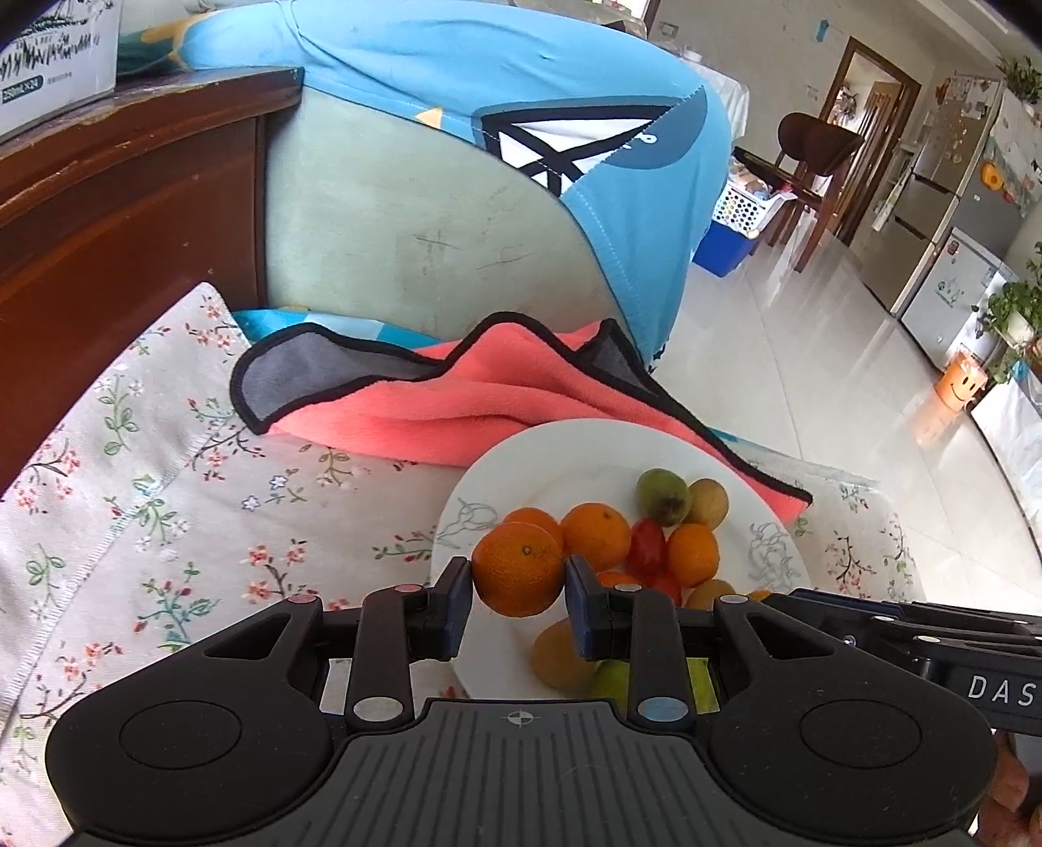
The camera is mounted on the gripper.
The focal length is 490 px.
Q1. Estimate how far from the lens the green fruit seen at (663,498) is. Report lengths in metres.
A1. About 0.237m from the camera.

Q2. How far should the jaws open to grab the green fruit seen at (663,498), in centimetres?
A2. Approximately 3.0cm.

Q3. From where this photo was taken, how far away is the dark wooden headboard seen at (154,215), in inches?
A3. About 7.5in.

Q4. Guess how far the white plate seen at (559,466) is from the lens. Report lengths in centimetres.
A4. The white plate seen at (559,466) sits about 25.8cm away.

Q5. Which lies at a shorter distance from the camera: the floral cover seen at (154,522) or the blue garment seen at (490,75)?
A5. The floral cover.

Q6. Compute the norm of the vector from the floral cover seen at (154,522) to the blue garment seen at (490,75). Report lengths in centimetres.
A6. They're about 30.4cm apart.

